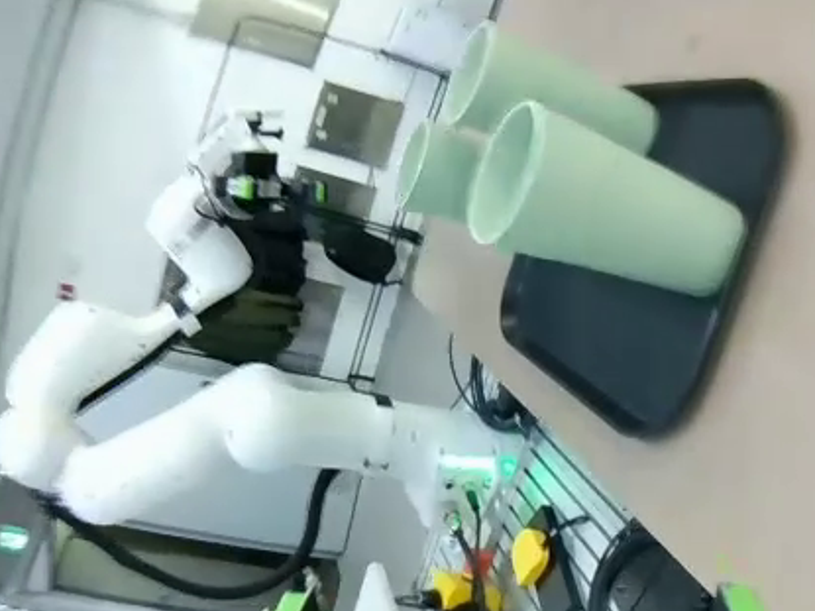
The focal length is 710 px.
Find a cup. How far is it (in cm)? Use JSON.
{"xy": [560, 193], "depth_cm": 36.4}
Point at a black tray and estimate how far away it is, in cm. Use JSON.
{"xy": [635, 346], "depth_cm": 52.3}
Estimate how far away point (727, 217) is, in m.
0.424
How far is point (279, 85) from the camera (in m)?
3.826
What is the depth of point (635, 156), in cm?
39.4
